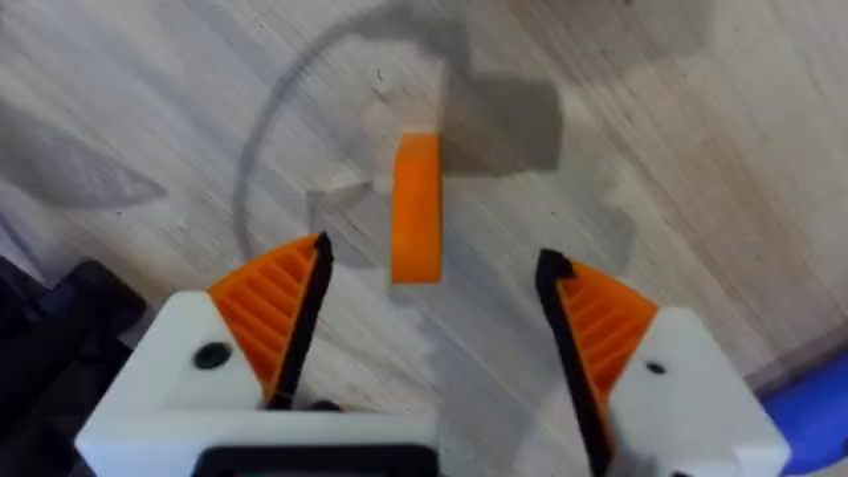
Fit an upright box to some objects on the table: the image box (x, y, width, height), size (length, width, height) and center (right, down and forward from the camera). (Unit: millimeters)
1. orange rectangular block: [391, 132, 50, 152]; [41, 19, 88]; [-2, -21, 221] mm

